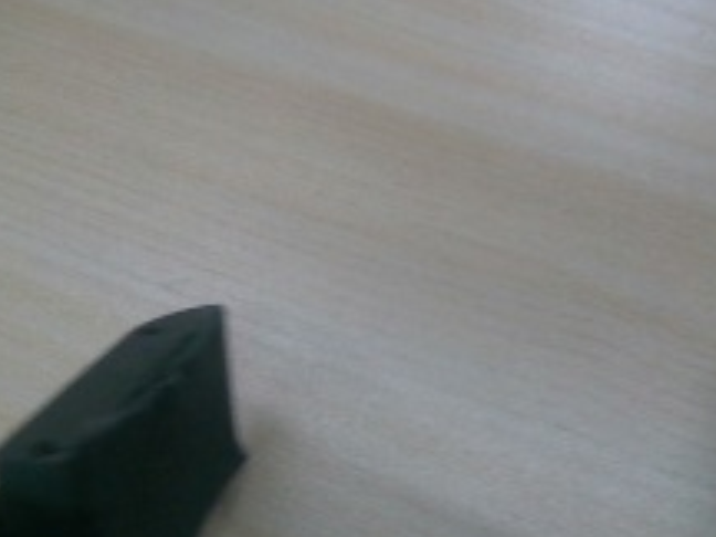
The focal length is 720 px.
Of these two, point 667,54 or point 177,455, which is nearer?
point 177,455

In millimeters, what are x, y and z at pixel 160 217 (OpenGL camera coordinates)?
(-34, 9, -130)

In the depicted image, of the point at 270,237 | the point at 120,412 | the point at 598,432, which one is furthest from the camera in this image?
the point at 270,237

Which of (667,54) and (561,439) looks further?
(667,54)

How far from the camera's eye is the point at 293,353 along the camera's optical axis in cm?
11.4

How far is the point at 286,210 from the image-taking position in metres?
0.13

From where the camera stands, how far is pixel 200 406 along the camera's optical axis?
0.08 metres

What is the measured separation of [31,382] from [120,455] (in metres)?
0.06

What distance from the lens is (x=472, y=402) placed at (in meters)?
0.11

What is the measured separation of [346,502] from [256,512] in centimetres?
1.3

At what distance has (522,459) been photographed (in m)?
0.10

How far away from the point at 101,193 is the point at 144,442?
0.07m

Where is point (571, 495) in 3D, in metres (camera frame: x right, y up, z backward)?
(0.031, -0.032, -0.099)

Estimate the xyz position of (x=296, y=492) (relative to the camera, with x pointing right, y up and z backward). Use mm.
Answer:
(-8, -32, -104)

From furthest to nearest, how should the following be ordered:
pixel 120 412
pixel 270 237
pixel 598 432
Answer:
1. pixel 270 237
2. pixel 598 432
3. pixel 120 412

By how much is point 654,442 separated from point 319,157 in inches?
2.95

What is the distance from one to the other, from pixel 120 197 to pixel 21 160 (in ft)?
0.07

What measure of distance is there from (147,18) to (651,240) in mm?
110

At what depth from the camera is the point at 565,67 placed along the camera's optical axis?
0.451 ft

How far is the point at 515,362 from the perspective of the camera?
0.359 ft

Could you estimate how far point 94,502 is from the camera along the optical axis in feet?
0.21

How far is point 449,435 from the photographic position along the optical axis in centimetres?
10.5

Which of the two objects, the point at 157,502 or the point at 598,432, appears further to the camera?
the point at 598,432
